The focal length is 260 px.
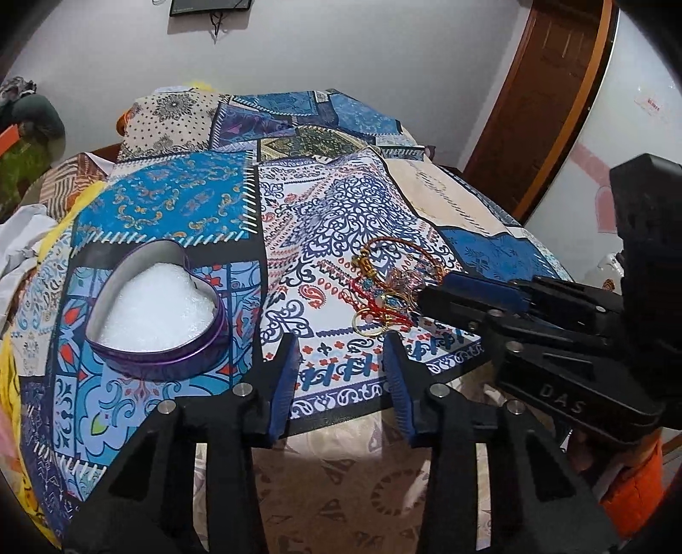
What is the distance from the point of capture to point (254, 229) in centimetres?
24.4

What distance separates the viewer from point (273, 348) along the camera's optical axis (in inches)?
5.11

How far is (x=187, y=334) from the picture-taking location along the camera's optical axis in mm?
135

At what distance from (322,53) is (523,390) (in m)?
1.60

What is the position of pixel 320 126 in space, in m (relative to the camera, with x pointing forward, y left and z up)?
(0.493, 0.045, 0.314)

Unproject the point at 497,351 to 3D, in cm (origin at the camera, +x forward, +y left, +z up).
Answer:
(8.7, -6.1, -3.0)

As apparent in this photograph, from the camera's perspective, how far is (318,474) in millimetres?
89

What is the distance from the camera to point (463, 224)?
282 millimetres

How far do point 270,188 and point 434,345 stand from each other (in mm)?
245

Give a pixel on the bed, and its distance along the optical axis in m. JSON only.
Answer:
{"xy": [332, 204], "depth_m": 0.226}

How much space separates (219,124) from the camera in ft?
1.61

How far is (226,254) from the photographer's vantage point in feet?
0.70

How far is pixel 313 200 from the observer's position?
0.860 ft

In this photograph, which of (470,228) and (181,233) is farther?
(470,228)

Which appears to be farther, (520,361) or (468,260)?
(468,260)

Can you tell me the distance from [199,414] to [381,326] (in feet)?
0.36

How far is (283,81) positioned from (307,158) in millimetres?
1223

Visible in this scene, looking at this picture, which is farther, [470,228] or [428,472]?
[470,228]
